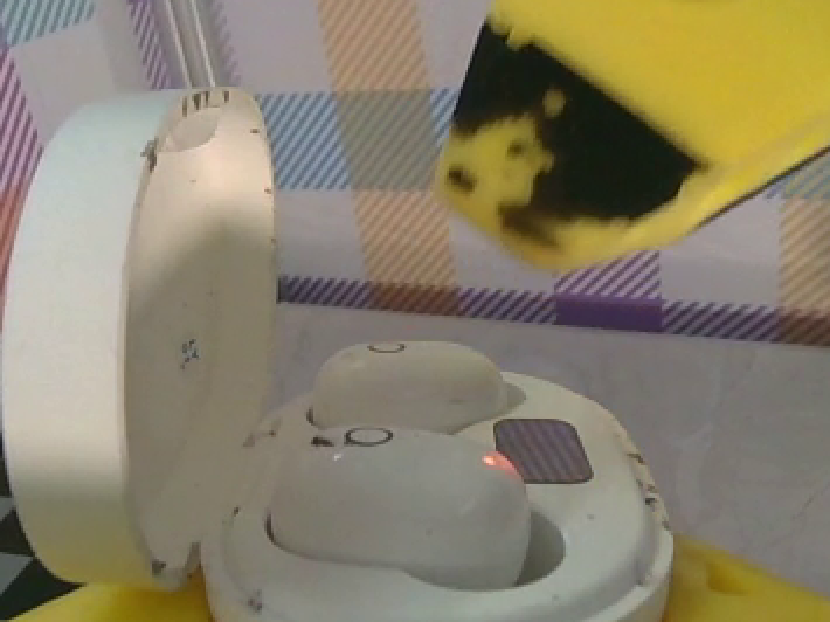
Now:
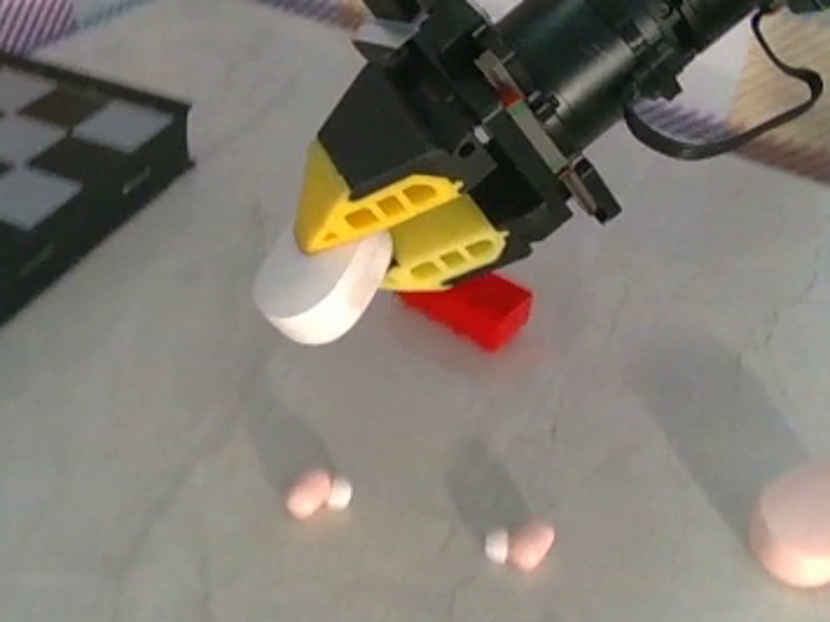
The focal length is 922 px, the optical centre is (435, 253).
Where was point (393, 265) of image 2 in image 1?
hidden
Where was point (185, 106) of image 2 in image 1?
hidden
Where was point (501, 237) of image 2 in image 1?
hidden
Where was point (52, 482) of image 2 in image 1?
out of view
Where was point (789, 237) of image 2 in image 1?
out of view
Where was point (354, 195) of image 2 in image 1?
hidden
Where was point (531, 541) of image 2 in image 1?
out of view
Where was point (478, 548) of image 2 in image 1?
out of view
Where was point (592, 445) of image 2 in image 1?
out of view
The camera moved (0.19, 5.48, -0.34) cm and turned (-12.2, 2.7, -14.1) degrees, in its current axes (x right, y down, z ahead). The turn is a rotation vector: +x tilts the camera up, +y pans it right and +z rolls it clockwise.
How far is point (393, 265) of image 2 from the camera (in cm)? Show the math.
Same point in image 1: hidden, so can't triangulate
Depth ≈ 35.5 cm
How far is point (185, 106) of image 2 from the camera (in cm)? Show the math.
Same point in image 1: hidden, so can't triangulate
Depth ≈ 53.2 cm
